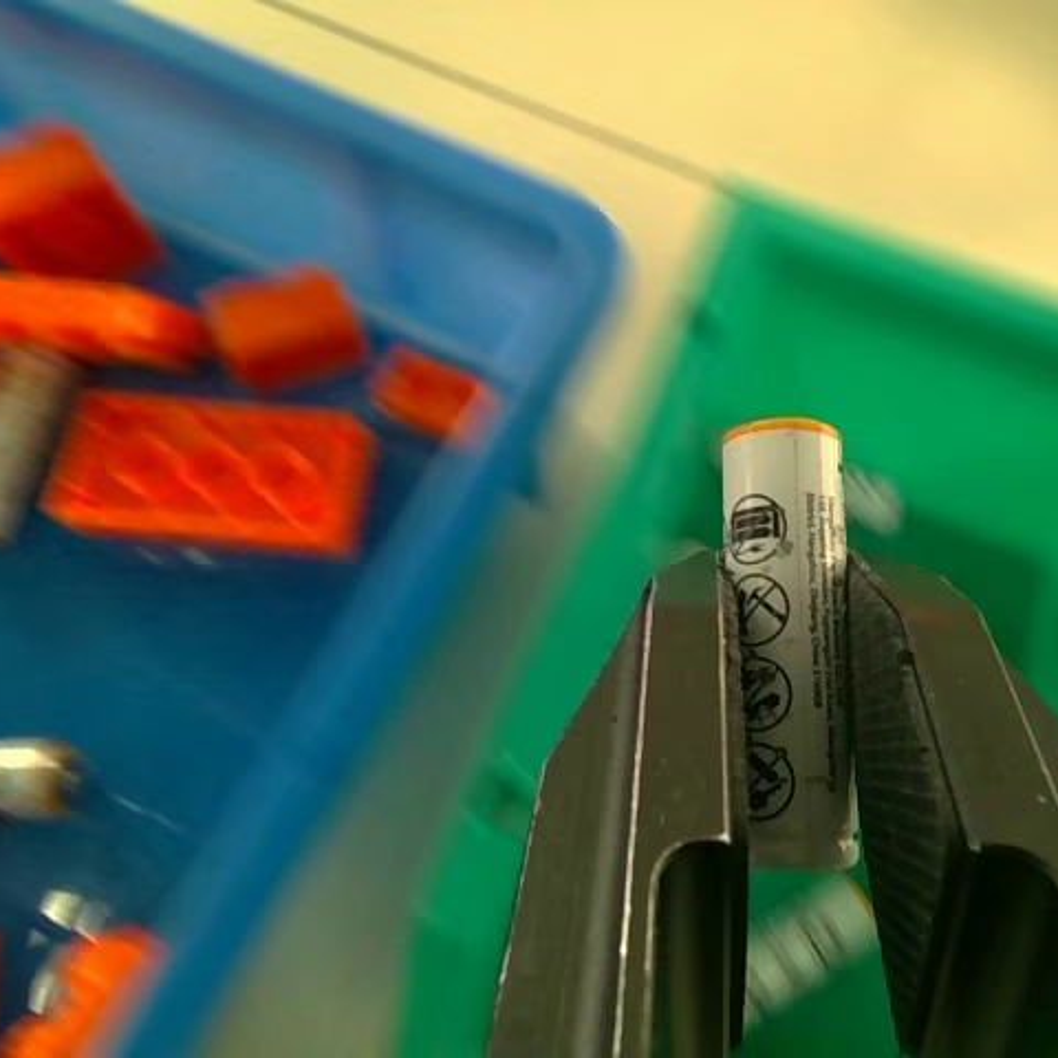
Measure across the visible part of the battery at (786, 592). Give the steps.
Physical size ~ 4.7 cm
Edges: (780, 419), (797, 869)
Size in the image = sqrt((797 - 780)**2 + (869 - 419)**2) = 450 px
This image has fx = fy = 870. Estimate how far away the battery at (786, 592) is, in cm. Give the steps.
Distance from the camera = focal length * physical size / size in the image = 870 * 4.7 / 450 = 9.1 cm
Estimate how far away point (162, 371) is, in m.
0.208
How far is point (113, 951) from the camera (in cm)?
15.0
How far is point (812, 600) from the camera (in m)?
0.090
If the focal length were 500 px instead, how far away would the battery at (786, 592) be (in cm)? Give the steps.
Distance from the camera = focal length * physical size / size in the image = 500 * 4.7 / 450 = 5.2 cm
